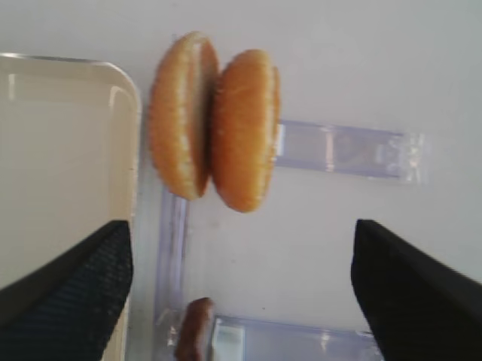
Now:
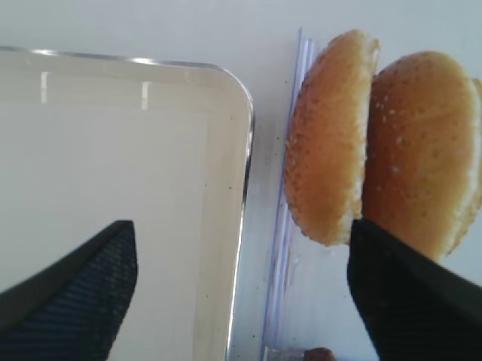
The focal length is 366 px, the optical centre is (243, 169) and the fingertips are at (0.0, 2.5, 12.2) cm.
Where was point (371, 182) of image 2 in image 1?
[211, 145]
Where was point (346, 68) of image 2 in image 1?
[174, 56]
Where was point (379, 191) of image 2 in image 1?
[214, 150]
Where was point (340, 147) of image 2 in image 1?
[167, 110]
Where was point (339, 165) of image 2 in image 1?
[168, 124]
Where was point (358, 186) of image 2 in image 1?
[184, 140]
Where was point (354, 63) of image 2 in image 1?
[179, 51]
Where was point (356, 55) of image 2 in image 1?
[181, 46]
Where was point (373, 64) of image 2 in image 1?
[192, 52]
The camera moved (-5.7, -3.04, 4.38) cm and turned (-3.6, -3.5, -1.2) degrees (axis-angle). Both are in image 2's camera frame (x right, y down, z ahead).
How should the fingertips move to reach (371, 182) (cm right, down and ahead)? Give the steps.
In image 1: (211, 145)
Lens distortion: small
Without the rotation = (211, 145) rotated by (3.6, 3.5, 1.2) degrees = (234, 121)
Shift in x = 234 - 371 = -137 px
Pixels from centre = 234 - 243 = -9 px
Depth = (focal length · move right - pixels from centre · move ahead) / shift = (366 · (-5.7) - (-9) · 4.38) / (-137) = (-2086.2 - (-39.42)) / (-137) = -2046.78 / (-137) = 14.9 cm
Right of the camera = (x - centre x) · depth / focal length = (371 - 243) · 14.9 / 366 = 5.2 cm
Down from the camera = (y - centre y) · depth / focal length = (182 - 169) · 14.9 / 366 = 0.5 cm
From the fingertips = (right, down, depth) - fingertips = (5.2, 0.5, 14.9) - (0.0, 2.5, 12.2) = (5.2, -2.0, 2.7) cm
Between the fingers? no
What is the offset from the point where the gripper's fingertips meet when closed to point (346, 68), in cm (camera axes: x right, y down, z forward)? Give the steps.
In image 1: (174, 56)
Lens distortion: small
Without the rotation = (174, 56) rotated by (3.6, 3.5, 1.2) degrees = (198, 30)
Shift in x = 198 - 346 = -148 px
Pixels from centre = 198 - 243 = -45 px
Depth = (focal length · move right - pixels from centre · move ahead) / shift = (366 · (-5.7) - (-45) · 4.38) / (-148) = (-2086.2 - (-197.1)) / (-148) = -1889.1 / (-148) = 12.8 cm
Right of the camera = (x - centre x) · depth / focal length = (346 - 243) · 12.8 / 366 = 3.6 cm
Down from the camera = (y - centre y) · depth / focal length = (68 - 169) · 12.8 / 366 = -3.5 cm
From the fingertips = (right, down, depth) - fingertips = (3.6, -3.5, 12.8) - (0.0, 2.5, 12.2) = (3.6, -6.0, 0.6) cm
Between the fingers? no
